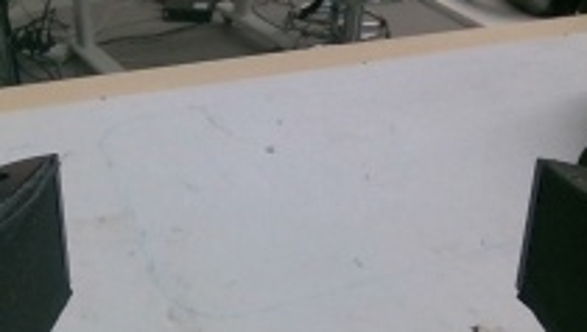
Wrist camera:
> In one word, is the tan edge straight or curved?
Straight
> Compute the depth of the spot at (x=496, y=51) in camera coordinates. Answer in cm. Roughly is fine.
~52 cm
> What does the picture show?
A mostly empty white surface with faint marks and a tan edge, with two dark gripper fingers at the sides and cables and metal legs in the background.
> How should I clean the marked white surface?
Wipe it gently with a soft, damp cloth, keeping clear of the cables behind it.
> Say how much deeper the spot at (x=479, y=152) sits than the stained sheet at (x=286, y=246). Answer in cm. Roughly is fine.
~9 cm
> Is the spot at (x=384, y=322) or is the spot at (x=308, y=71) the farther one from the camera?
the spot at (x=308, y=71)
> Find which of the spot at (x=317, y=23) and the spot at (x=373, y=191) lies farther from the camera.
the spot at (x=317, y=23)
